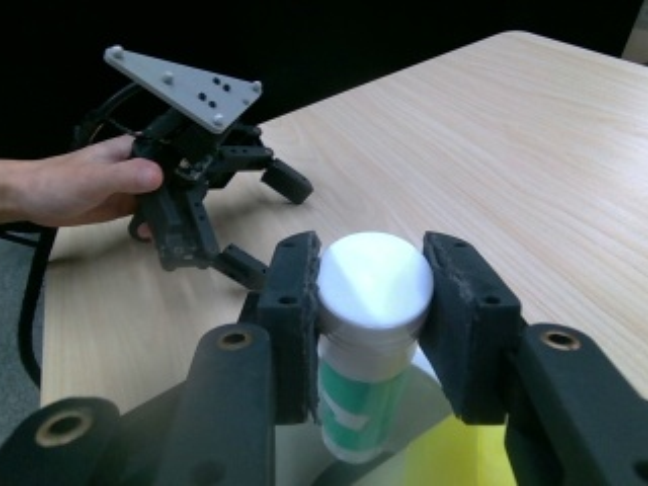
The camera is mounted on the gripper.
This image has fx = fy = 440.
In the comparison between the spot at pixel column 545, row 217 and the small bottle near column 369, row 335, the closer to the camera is the small bottle near column 369, row 335.
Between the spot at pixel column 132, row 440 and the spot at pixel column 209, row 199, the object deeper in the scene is the spot at pixel column 209, row 199.
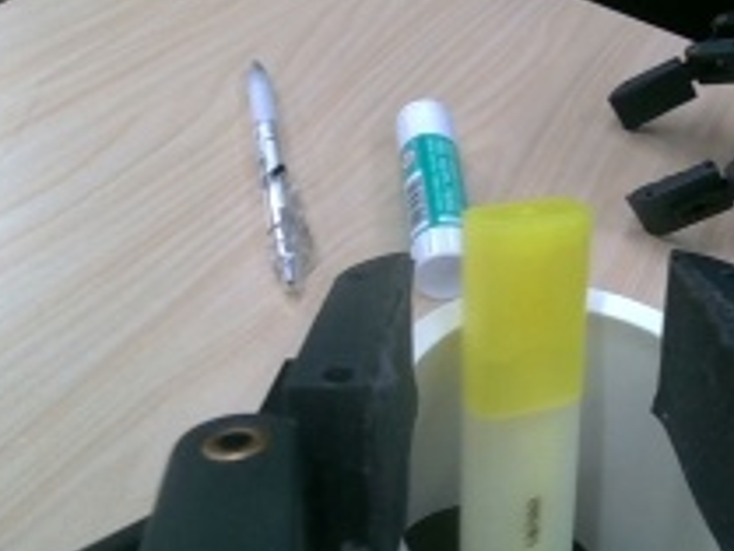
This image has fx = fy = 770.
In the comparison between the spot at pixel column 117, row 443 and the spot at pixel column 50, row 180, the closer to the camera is the spot at pixel column 117, row 443.
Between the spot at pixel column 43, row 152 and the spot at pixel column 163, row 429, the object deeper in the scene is the spot at pixel column 43, row 152.
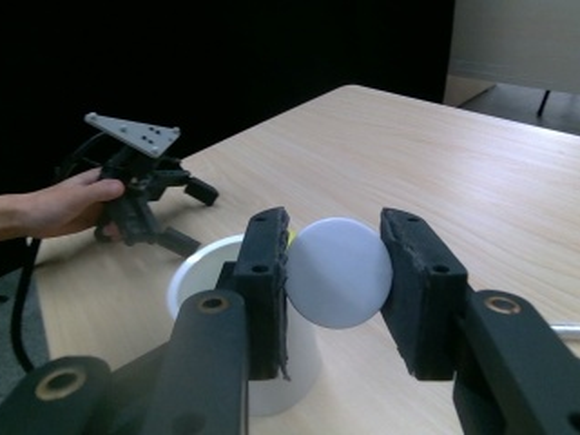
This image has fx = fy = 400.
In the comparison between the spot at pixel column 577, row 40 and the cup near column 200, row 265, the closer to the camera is the cup near column 200, row 265.
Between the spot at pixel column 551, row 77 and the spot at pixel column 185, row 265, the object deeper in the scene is the spot at pixel column 551, row 77.
